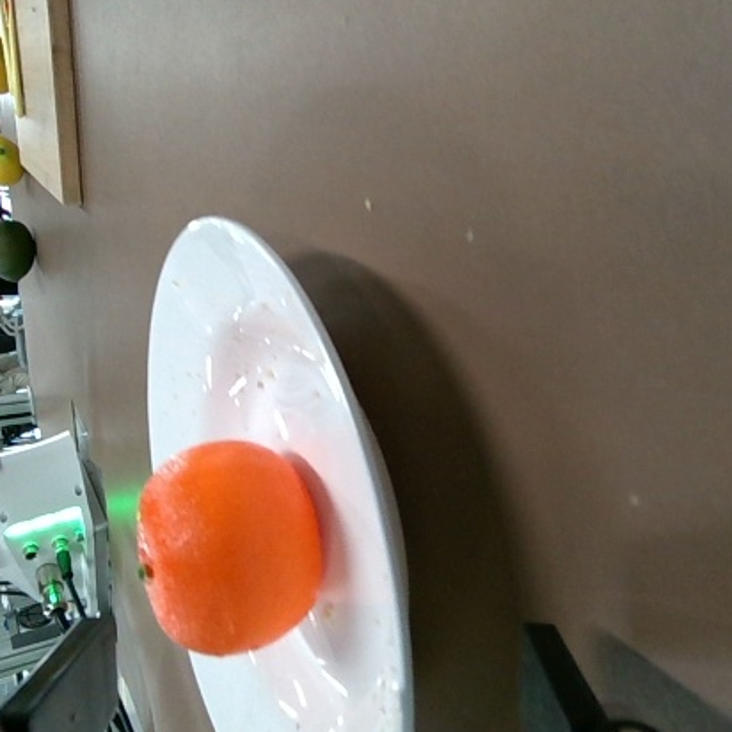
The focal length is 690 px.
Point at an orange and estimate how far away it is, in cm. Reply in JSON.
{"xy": [231, 549], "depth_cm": 22.3}
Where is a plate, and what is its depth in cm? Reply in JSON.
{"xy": [258, 386], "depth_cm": 27.7}
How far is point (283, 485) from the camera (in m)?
0.239
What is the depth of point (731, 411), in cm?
11.6
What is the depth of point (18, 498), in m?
0.740
